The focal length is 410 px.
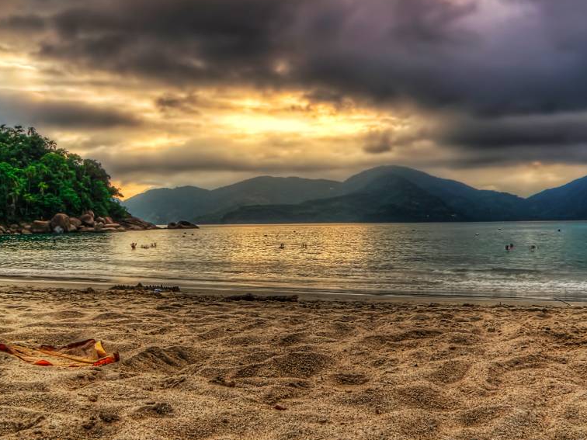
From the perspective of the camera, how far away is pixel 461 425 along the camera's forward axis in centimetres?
378

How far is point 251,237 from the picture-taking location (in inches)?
3064

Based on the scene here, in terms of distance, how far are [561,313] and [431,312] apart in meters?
2.95

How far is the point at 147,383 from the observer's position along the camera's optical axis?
4.65m

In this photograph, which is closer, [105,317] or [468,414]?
[468,414]

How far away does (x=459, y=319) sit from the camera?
8.90 meters

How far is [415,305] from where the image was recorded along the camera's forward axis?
11198mm

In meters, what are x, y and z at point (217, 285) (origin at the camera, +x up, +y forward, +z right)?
(-2.53, 15.49, -2.88)

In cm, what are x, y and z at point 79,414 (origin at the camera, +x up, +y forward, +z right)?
(-180, 367, -197)

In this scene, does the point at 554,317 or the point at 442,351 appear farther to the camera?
the point at 554,317

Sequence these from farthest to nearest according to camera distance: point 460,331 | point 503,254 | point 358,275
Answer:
point 503,254 > point 358,275 > point 460,331

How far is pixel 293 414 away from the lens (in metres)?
3.92

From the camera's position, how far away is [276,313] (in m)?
9.33

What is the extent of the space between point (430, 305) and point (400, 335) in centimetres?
447

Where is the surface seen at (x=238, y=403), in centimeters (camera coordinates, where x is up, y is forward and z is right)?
(-190, 416, -57)

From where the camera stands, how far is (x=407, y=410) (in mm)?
4070

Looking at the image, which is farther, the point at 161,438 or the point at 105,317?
the point at 105,317

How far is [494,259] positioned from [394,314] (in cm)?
2225

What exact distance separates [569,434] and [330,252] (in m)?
32.7

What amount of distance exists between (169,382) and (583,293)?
14262 mm

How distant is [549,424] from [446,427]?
915 mm

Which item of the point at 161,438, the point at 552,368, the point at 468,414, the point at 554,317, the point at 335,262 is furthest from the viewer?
the point at 335,262

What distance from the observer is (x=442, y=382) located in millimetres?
4903
